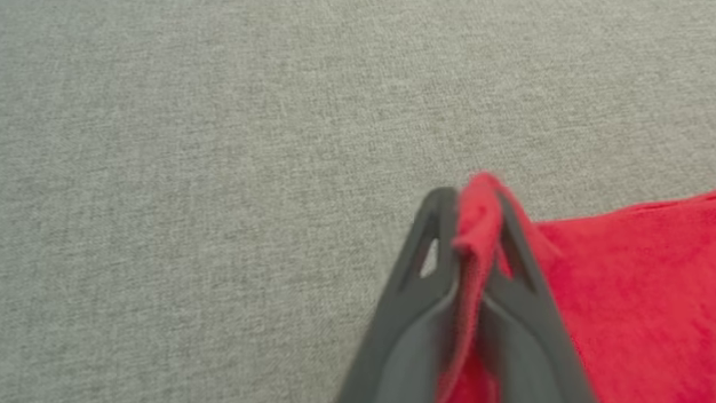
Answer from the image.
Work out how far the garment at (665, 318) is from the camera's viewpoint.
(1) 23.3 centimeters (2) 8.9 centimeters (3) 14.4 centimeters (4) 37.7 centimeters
3

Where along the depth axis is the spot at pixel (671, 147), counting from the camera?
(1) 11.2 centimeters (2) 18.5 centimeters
2

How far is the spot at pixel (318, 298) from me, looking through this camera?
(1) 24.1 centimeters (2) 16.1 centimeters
2

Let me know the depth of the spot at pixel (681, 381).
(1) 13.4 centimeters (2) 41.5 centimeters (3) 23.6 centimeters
1

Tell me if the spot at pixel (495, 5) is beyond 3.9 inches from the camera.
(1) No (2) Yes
2

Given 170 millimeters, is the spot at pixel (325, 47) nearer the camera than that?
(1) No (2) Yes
1

